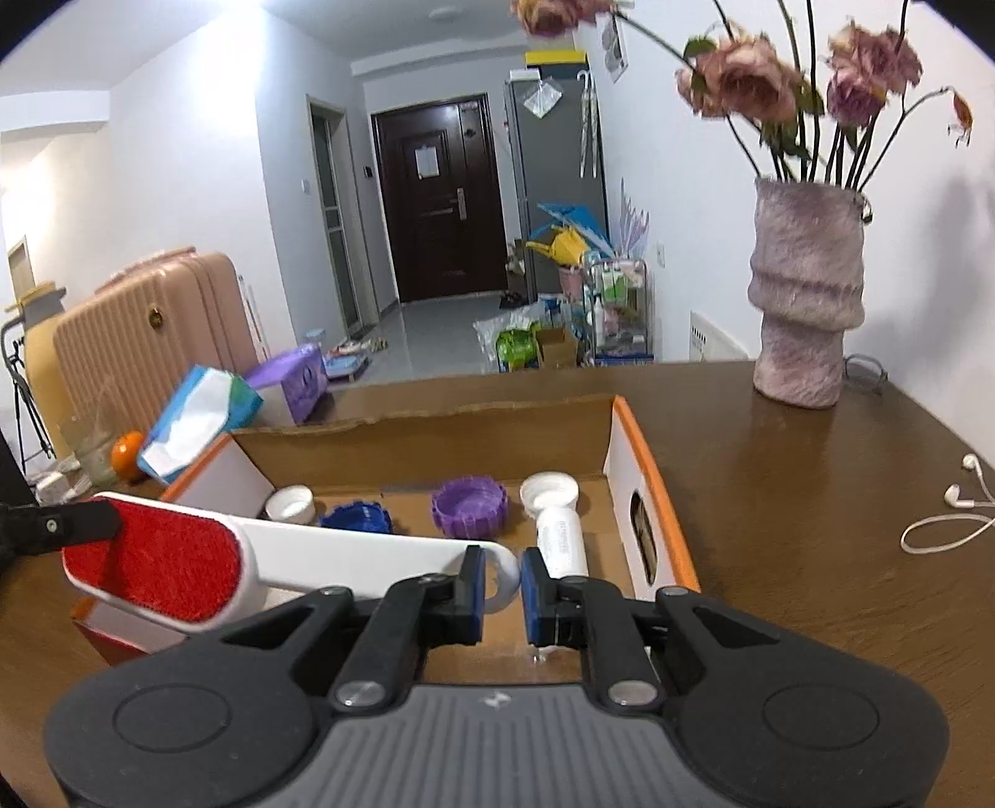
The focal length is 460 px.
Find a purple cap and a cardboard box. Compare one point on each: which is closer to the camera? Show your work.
Purple cap: at (471, 506), depth ≈ 32.1 cm
Cardboard box: at (558, 346), depth ≈ 228.7 cm
Compare the depths: 32.1 < 228.7
Closer: purple cap
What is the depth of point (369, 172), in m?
3.839
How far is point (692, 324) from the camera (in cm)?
134.2
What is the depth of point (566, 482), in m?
0.333
